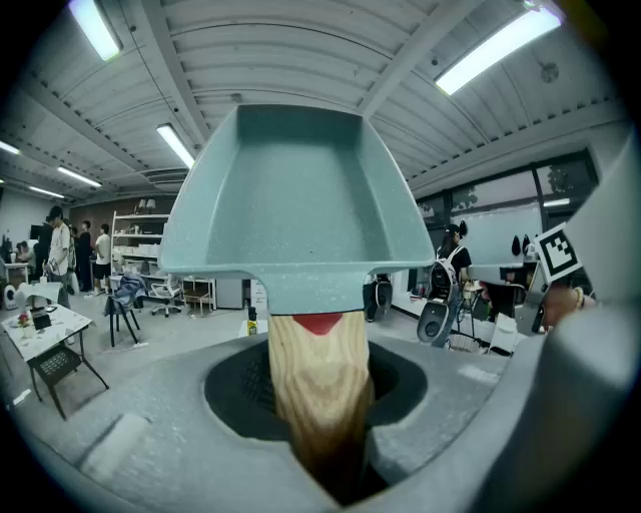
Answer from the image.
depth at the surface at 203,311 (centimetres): 249
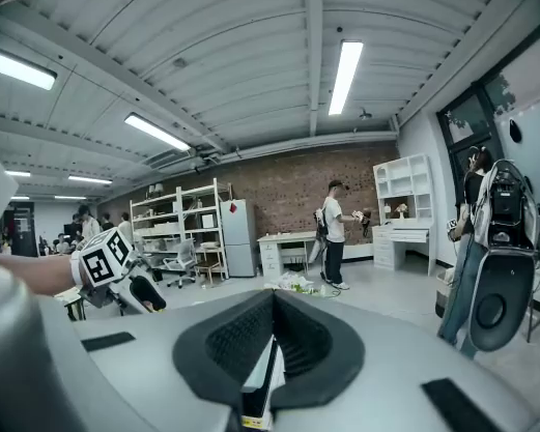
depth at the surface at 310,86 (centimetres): 168
